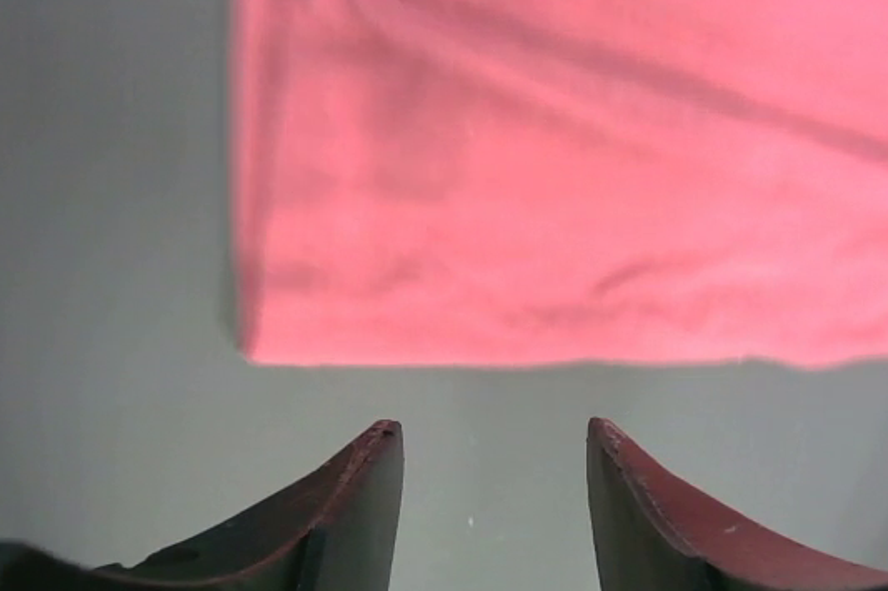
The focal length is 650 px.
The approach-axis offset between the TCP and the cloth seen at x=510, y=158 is 11.4 cm.
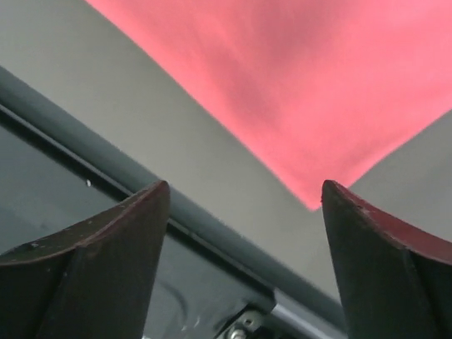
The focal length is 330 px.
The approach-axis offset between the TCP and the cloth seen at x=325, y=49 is 10.1 cm.
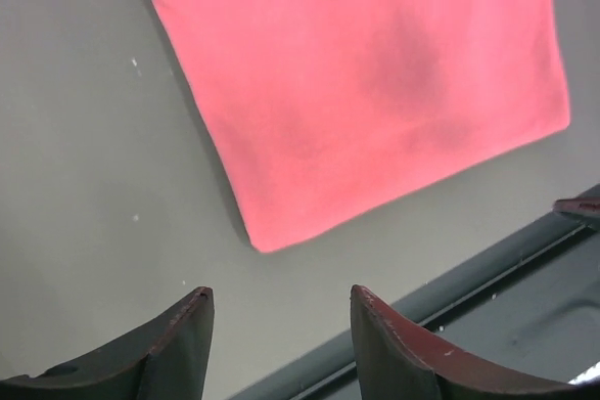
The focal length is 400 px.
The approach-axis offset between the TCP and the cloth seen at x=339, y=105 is 15.0 cm.
